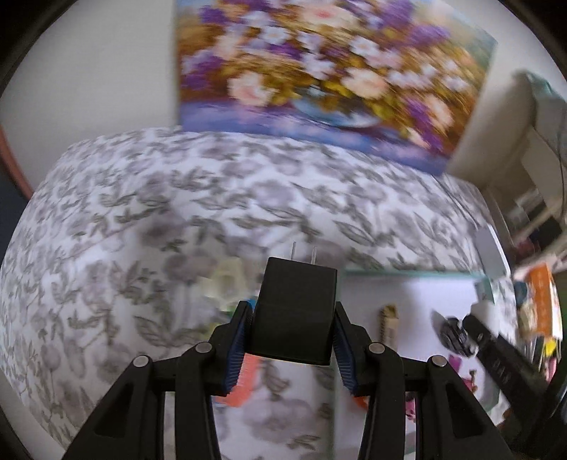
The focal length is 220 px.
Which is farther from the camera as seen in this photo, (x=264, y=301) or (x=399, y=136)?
(x=399, y=136)

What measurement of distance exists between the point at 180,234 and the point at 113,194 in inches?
7.34

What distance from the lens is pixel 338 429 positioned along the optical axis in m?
0.17

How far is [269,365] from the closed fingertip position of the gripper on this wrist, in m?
0.12

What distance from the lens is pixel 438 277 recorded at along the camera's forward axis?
0.822ft

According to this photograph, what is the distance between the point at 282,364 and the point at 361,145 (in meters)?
0.40

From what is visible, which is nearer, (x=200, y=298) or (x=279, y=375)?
(x=279, y=375)

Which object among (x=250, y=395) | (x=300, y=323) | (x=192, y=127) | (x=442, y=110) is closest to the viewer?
(x=300, y=323)

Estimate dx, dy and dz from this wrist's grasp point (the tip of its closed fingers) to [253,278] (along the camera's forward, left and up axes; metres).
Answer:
(0.118, 0.039, 0.001)

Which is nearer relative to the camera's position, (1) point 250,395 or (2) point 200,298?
(1) point 250,395

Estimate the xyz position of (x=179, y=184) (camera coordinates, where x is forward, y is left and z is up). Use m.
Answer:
(0.306, 0.171, 0.102)

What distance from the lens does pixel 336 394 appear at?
0.19m

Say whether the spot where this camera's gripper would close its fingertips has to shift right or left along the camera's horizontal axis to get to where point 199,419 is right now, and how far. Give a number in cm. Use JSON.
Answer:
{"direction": "left", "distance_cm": 2.4}

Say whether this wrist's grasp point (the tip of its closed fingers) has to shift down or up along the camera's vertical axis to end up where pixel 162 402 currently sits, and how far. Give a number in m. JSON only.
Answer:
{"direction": "down", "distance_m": 0.024}

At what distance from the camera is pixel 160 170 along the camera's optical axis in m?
0.32

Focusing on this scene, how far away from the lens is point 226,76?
11.31 inches

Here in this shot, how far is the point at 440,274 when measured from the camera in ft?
0.79

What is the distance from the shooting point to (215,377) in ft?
0.21

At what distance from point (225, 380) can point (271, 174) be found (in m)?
0.31

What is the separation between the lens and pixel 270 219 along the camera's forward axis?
0.945 ft

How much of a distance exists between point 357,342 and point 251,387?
0.469 feet

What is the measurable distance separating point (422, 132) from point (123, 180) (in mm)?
579

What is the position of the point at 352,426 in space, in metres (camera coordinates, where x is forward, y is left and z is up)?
(0.173, -0.072, -0.196)

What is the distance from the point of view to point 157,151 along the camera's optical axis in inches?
13.51

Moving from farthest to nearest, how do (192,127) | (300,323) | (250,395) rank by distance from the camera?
1. (192,127)
2. (250,395)
3. (300,323)

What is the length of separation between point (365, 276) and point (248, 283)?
13.7 centimetres

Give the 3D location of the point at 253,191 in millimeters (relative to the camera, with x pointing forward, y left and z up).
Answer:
(294, 47, 81)
